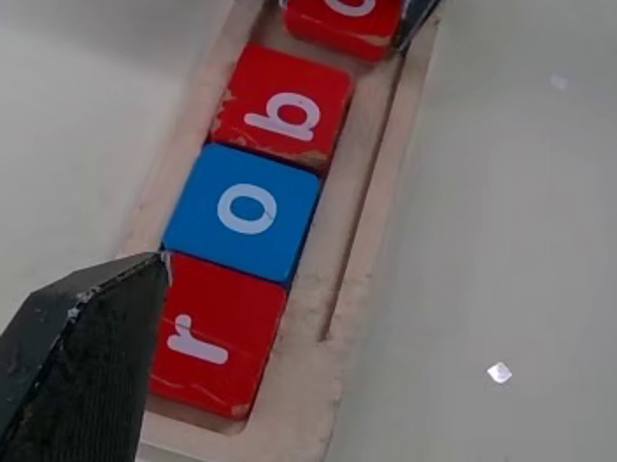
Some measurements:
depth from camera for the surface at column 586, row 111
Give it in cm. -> The camera is separated from the surface at column 586, row 111 by 20.1 centimetres.
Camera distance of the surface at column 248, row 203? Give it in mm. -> Relative to the camera, the surface at column 248, row 203 sits at a depth of 168 millimetres.
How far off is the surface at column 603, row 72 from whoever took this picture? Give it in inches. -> The surface at column 603, row 72 appears at a camera distance of 8.2 inches.
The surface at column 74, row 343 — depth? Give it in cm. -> The camera is separated from the surface at column 74, row 343 by 7.2 centimetres.
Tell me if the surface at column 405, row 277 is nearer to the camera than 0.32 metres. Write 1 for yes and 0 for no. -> 1
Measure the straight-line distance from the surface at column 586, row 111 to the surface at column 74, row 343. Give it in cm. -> Straight-line distance, the surface at column 586, row 111 to the surface at column 74, row 343: 17.4 centimetres.
